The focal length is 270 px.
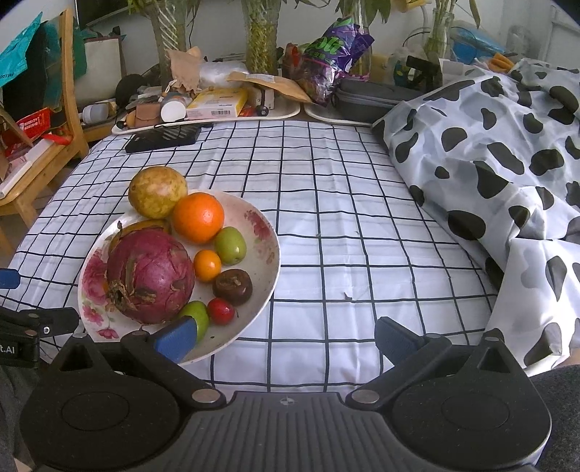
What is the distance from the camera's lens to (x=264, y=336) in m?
0.216

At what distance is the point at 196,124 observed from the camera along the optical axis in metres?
0.456

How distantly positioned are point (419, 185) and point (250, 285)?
274mm

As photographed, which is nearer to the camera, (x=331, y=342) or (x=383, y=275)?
(x=331, y=342)

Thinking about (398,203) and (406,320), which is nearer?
(406,320)

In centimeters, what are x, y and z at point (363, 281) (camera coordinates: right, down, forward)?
(7.3, 2.7, 25.2)

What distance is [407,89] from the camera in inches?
17.80

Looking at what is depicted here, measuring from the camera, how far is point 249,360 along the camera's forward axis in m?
0.203

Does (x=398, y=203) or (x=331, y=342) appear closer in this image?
(x=331, y=342)

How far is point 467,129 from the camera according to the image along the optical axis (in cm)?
32.6

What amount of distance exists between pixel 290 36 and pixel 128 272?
1096 millimetres

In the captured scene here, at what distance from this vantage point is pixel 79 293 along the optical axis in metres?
0.196

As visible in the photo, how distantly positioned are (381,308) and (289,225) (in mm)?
132

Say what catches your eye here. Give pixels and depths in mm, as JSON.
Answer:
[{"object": "cherry tomato", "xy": [221, 310], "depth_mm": 201}, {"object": "floral plate", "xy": [268, 261], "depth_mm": 239}, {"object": "purple snack bag", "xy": [326, 58], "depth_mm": 437}, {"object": "brown fruit", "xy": [232, 286], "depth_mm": 216}, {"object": "yellow-green round fruit", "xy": [158, 191], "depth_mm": 235}, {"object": "red dragon fruit", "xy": [150, 276], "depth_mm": 169}]

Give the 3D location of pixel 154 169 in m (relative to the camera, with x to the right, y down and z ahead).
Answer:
(-0.131, -0.083, 0.238)

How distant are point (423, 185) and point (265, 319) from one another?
11.03 inches

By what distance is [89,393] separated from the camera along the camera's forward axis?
0.047 metres

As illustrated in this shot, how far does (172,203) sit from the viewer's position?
24.8cm
